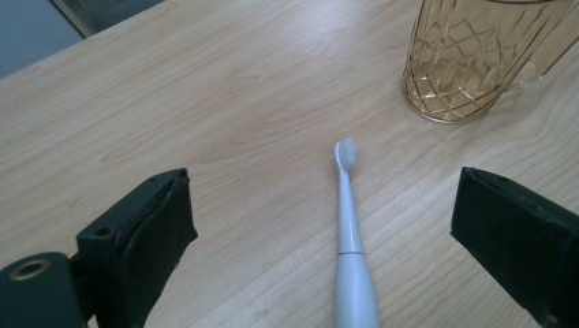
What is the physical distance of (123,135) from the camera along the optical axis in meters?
0.27

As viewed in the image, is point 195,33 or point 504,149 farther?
point 195,33

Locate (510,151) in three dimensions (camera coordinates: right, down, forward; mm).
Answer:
(158, -9, 211)

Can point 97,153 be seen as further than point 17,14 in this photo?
No

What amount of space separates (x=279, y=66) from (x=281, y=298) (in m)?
0.20

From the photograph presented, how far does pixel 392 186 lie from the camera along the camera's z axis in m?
0.21

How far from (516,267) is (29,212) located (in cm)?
31.5

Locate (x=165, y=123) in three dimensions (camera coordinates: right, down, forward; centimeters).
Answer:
(-11.1, -3.6, 26.5)

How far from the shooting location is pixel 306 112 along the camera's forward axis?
0.823ft

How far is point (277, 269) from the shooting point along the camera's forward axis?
0.634ft

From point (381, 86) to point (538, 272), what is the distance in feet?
0.68

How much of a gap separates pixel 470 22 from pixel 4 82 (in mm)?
442

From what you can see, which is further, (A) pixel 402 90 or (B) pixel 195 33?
(B) pixel 195 33

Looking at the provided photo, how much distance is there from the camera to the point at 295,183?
221 mm

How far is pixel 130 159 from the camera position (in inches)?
9.89

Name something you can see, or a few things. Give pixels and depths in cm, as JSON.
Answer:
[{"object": "toothbrush", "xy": [351, 246], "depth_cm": 17.7}, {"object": "cup", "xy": [479, 58], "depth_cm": 17.7}]

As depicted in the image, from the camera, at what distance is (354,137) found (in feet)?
0.77

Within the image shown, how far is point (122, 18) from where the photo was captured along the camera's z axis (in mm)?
1380
